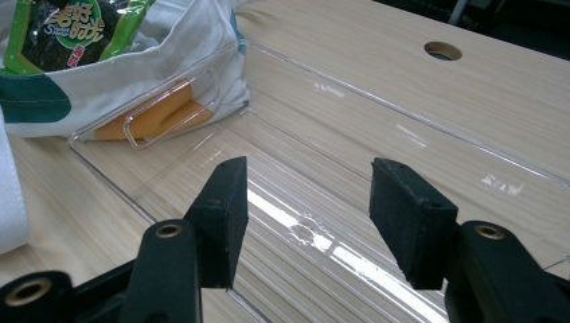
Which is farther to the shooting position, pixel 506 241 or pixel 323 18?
pixel 323 18

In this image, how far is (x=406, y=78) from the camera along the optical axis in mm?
349

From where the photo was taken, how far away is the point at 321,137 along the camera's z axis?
11.20 inches

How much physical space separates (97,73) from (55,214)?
0.119 metres

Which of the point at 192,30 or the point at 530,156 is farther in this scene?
the point at 530,156

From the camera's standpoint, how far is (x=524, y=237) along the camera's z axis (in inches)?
8.73

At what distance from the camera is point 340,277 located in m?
0.200

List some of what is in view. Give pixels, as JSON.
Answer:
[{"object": "clear tray", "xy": [405, 135]}]

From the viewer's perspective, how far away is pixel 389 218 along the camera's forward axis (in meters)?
0.090

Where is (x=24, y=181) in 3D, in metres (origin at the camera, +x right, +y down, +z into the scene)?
(-0.220, 0.017, 0.246)

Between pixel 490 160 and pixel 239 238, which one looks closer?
pixel 239 238

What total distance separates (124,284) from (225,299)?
5.51 inches

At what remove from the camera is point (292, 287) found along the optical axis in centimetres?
19.6

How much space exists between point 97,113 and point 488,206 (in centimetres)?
31.9

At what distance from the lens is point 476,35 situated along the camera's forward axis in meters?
0.421

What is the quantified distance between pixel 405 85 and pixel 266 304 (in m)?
0.282

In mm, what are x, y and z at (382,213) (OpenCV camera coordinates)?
(32, 17, 95)

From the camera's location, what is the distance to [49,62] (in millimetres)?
250
